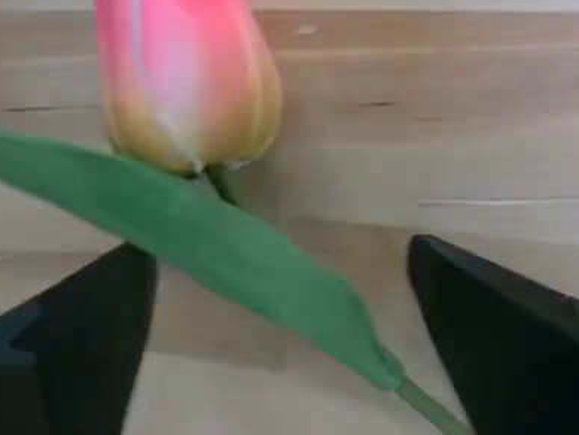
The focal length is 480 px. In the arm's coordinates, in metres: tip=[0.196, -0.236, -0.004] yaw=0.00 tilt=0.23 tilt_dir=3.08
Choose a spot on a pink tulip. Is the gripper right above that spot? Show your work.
Pink tulip: pixel (188, 40)
Spot straight below the gripper: (299, 217)
Gap right in the picture ~ -0.017 m
Gap up in the picture ~ 0.048 m
Picture right, in the arm's axes = (cos(yaw), sin(yaw)) = (cos(0.00), sin(0.00)) = (1.000, 0.000)
Picture up, in the arm's axes = (-sin(yaw), cos(yaw)) = (0.000, 1.000)
Move = gap right * picture right + gap up * picture up = -0.017 * (1.000, 0.000) + 0.048 * (0.000, 1.000) = (-0.017, 0.048) m
Goal = tip + move = (0.196, -0.236) + (-0.017, 0.048) = (0.179, -0.188) m
Length of the move = sqrt((-0.017)**2 + 0.048**2) = 0.051 m
Lined up (within 0.02 m)? 0.051 >= 0.02, so no
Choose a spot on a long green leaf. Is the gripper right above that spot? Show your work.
Long green leaf: pixel (165, 221)
Spot straight below the gripper: (299, 217)
Gap right in the picture ~ -0.023 m
Gap up in the picture ~ 0.014 m
Picture right, in the arm's axes = (cos(yaw), sin(yaw)) = (cos(0.00), sin(0.00)) = (1.000, 0.000)
Picture up, in the arm's axes = (-sin(yaw), cos(yaw)) = (0.000, 1.000)
Move = gap right * picture right + gap up * picture up = -0.023 * (1.000, 0.000) + 0.014 * (0.000, 1.000) = (-0.023, 0.014) m
Goal = tip + move = (0.196, -0.236) + (-0.023, 0.014) = (0.173, -0.222) m
Length of the move = sqrt((-0.023)**2 + 0.014**2) = 0.027 m
Lined up (within 0.02 m)? 0.027 >= 0.02, so no
